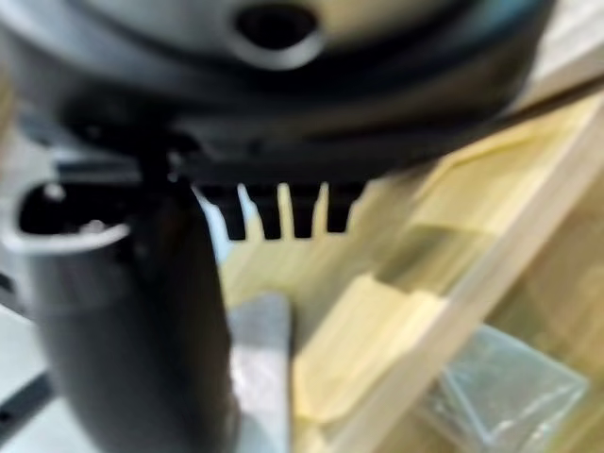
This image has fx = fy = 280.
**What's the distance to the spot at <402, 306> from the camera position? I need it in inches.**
4.1 inches, roughly.

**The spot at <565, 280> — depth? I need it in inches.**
I'd say 4.1 inches.

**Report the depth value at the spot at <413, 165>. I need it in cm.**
Maybe 14.7 centimeters.

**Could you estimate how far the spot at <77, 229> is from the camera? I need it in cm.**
6.3 centimeters or so.

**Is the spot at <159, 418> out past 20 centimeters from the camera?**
No.

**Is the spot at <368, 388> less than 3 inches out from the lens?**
No.

